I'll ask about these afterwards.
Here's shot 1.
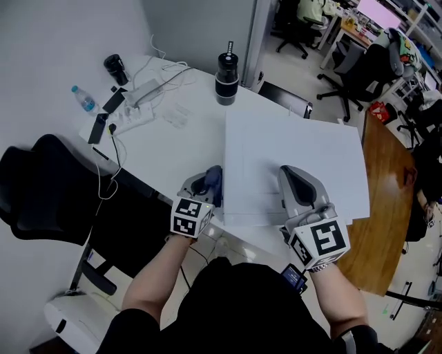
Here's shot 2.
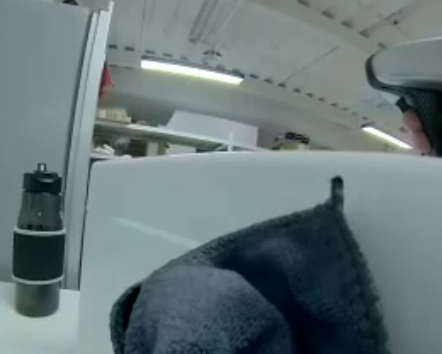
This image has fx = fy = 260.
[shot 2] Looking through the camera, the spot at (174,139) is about 3.41 metres away.
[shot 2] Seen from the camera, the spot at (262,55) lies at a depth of 3.24 metres.
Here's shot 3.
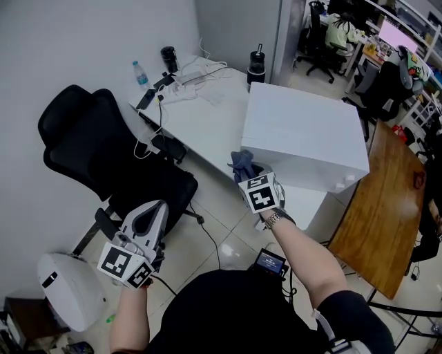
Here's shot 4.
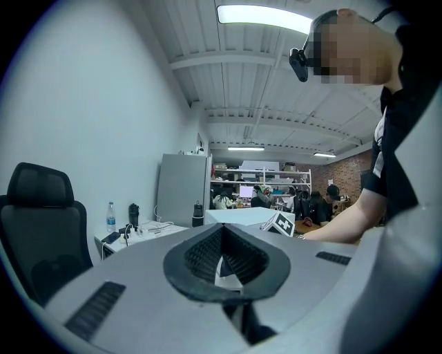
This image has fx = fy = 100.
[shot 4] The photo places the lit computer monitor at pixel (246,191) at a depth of 3.07 metres.
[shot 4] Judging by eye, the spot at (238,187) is 3.59 metres from the camera.
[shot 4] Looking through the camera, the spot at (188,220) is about 0.98 metres away.
